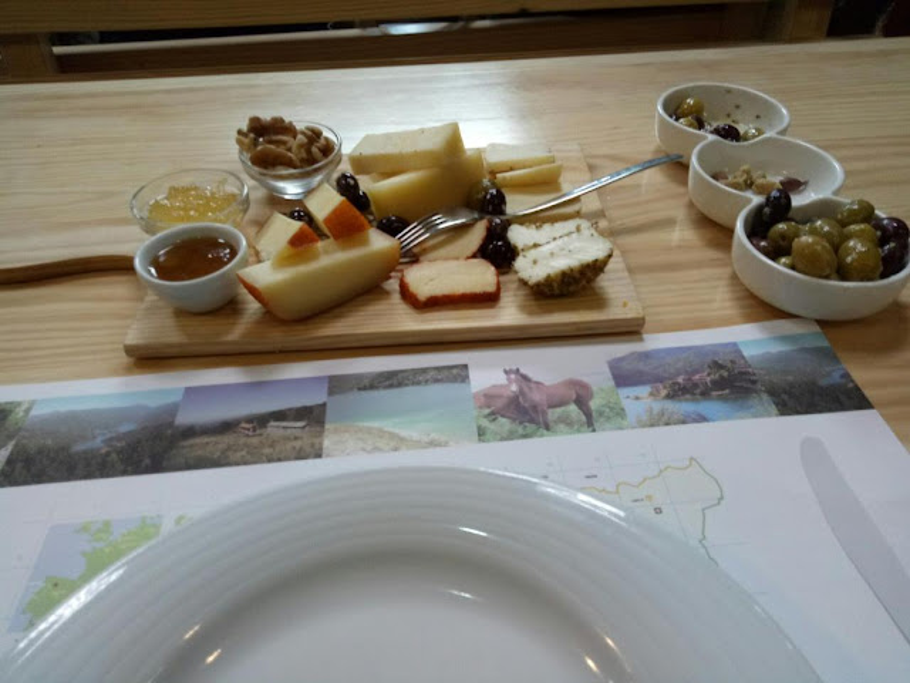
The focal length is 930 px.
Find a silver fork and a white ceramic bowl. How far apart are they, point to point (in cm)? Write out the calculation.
Silver fork: at (472, 216), depth: about 59.7 cm
White ceramic bowl: at (759, 160), depth: about 62.6 cm
Gap in the image plane: about 19.9 cm
Depth gap = 62.6 - 59.7 = 2.9 cm
Straight-line distance = sqrt(gap in the image plane^2 + depth gap^2) = sqrt(19.9^2 + 2.9^2) = 20.1 cm
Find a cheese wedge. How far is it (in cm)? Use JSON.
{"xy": [323, 275], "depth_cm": 53.5}
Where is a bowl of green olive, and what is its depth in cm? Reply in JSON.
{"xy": [715, 115], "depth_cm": 68.3}
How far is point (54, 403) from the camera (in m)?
0.505
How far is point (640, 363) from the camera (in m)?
0.517
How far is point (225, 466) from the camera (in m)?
0.474
